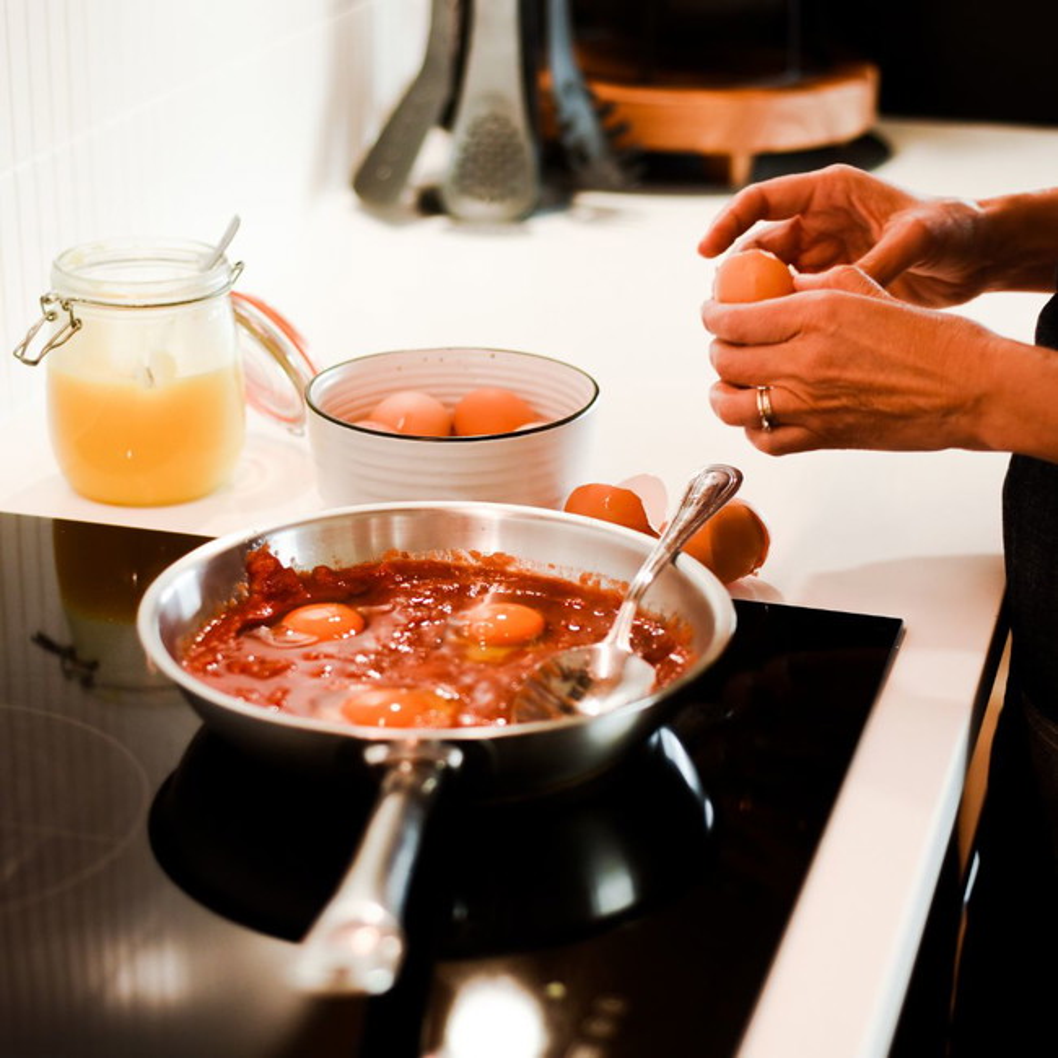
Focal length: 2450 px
Q1. So how long's the white ceramic bowl?
A1. 0.15 metres.

Q2. What's the z-distance of the glass jar metal clasp from the camera?
A2. 1.35 metres.

Q3. How far off is the metal kitchen utensil seen at <617, 655> from the glass jar metal clasp seen at <48, 318>?
A3. 0.41 metres.

